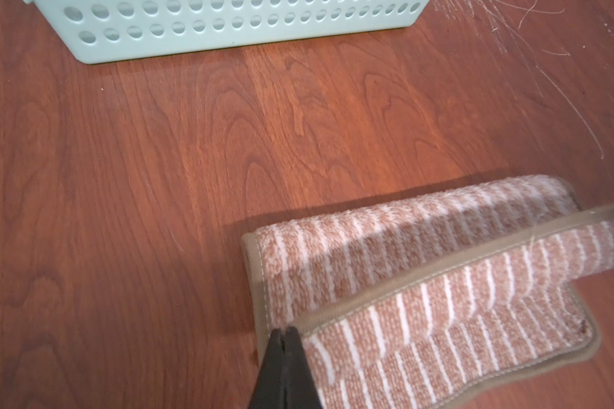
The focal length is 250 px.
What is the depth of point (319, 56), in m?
0.22
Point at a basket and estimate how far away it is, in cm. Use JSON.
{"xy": [119, 15], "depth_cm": 15.5}
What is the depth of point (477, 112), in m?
0.23
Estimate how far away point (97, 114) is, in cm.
17.1
